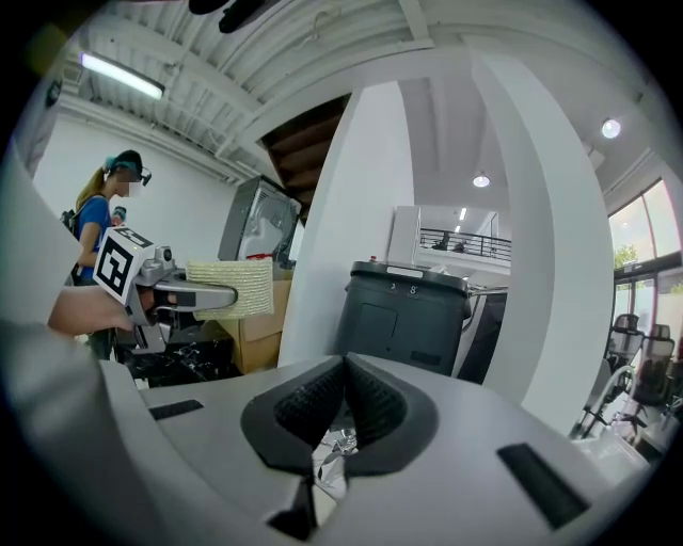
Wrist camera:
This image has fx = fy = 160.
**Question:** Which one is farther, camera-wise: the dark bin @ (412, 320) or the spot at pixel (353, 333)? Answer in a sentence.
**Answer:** Out of the dark bin @ (412, 320) and the spot at pixel (353, 333), the one further from the camera is the spot at pixel (353, 333).

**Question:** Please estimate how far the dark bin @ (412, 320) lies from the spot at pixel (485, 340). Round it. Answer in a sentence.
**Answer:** Taking depth into account, the dark bin @ (412, 320) and the spot at pixel (485, 340) are 47 centimetres apart.

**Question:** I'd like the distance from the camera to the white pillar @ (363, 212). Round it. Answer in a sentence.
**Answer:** From the lens, the white pillar @ (363, 212) is about 116 centimetres away.

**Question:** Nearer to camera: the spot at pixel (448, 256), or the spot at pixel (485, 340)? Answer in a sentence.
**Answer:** Depth-wise, of the spot at pixel (448, 256) and the spot at pixel (485, 340), the nearer is the spot at pixel (485, 340).

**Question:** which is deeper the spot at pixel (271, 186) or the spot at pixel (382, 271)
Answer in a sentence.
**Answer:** Checking the spot at pixel (271, 186) against the spot at pixel (382, 271), the farther from the camera turns out to be the spot at pixel (271, 186).

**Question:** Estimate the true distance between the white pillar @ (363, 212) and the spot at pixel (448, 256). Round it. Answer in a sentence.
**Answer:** As the crow flies, the white pillar @ (363, 212) to the spot at pixel (448, 256) is 503 centimetres.

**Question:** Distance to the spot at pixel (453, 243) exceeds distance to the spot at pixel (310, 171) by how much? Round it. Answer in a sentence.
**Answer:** The camera's distance to the spot at pixel (453, 243) is greater than its distance to the spot at pixel (310, 171) by 296 centimetres.

